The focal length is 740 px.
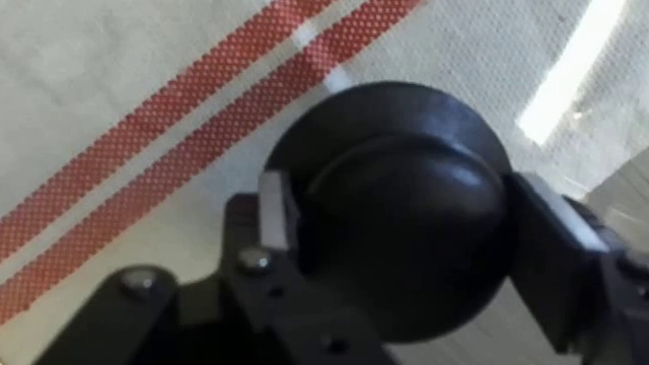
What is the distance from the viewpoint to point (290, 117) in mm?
198

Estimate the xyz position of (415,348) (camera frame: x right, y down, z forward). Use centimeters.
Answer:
(2.6, 4.9, 22.8)

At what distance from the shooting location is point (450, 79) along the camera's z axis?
0.657ft

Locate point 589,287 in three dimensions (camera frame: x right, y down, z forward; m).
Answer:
(0.046, 0.018, 0.136)

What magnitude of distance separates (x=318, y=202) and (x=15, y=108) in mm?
90

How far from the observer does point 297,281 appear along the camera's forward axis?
12.1 centimetres

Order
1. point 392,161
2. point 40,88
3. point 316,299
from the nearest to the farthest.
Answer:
point 316,299
point 392,161
point 40,88

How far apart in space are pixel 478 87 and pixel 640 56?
0.142 feet

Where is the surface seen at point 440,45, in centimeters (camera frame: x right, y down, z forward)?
(3.0, -3.6, 19.7)

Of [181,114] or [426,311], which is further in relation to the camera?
[181,114]

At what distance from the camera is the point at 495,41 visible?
0.198m

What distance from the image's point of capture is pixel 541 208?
154 millimetres

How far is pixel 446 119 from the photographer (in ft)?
0.553

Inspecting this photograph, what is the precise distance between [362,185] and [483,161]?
28 millimetres

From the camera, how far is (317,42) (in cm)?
19.3

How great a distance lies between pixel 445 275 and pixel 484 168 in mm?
24

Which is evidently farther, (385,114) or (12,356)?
(12,356)

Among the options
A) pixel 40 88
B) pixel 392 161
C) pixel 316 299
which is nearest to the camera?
pixel 316 299

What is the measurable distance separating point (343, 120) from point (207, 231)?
6.1 centimetres

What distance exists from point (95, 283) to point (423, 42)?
112 mm

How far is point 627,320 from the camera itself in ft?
0.362

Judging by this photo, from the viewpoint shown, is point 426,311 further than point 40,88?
No

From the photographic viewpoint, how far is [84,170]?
7.76 inches
